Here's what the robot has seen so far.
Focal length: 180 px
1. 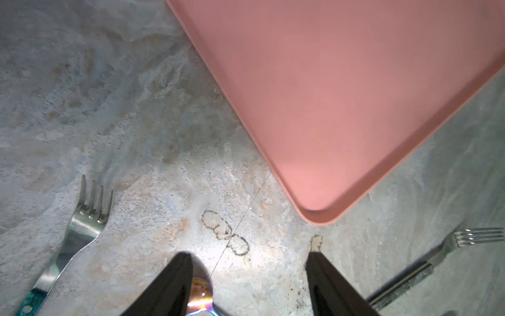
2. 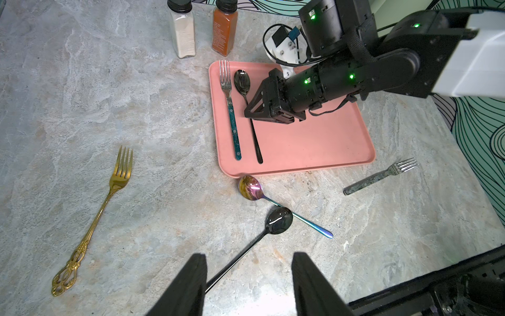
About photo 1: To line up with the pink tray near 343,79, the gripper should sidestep right.
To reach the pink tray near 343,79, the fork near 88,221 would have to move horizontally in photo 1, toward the right.
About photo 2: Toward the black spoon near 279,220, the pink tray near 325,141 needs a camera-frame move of 12 cm to the left, 14 cm down and 10 cm back.
